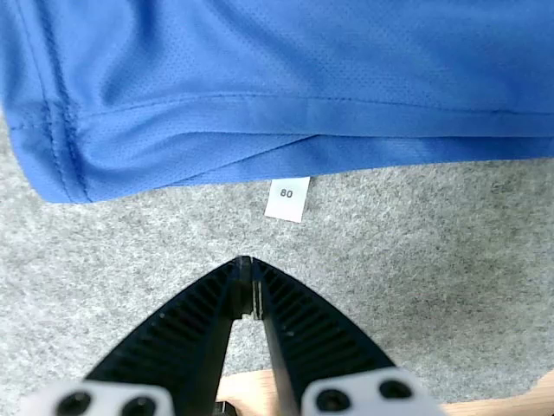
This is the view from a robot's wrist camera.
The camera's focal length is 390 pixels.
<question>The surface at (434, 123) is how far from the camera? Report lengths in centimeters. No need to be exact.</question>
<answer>14 centimeters</answer>
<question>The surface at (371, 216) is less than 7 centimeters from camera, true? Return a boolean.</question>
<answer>false</answer>
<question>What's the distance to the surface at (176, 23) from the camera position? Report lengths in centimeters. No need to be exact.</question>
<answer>13 centimeters</answer>
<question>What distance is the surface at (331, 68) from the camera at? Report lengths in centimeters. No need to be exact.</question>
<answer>13 centimeters</answer>
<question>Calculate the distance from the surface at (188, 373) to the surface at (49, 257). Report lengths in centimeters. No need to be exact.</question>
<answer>12 centimeters</answer>
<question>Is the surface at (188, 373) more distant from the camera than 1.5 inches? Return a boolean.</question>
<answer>true</answer>
